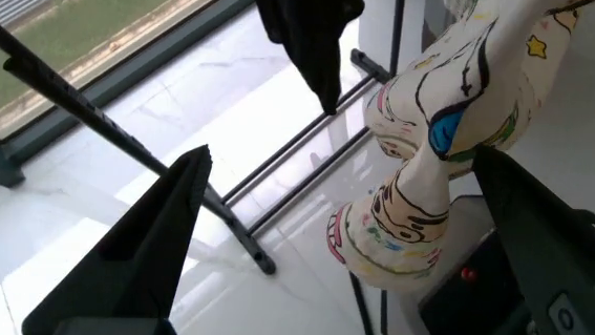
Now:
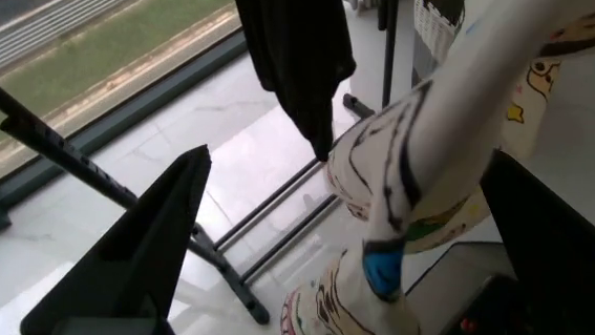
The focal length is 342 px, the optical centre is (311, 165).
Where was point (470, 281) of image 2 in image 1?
[473, 234]
